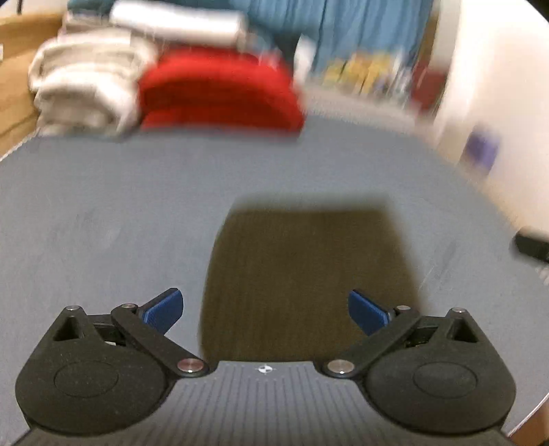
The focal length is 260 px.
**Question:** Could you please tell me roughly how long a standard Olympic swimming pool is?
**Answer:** A standard Olympic swimming pool is 50 metres long.

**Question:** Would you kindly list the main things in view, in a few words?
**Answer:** Gripper, dark folded cloth, grey surface, red item, pale folded fabrics

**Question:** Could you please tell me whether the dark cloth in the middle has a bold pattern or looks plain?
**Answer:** It looks plain, with no bold pattern visible.

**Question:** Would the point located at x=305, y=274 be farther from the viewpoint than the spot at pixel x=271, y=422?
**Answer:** Yes.

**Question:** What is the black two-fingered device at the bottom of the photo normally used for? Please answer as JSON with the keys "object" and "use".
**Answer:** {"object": "gripper", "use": "grasping and holding objects"}

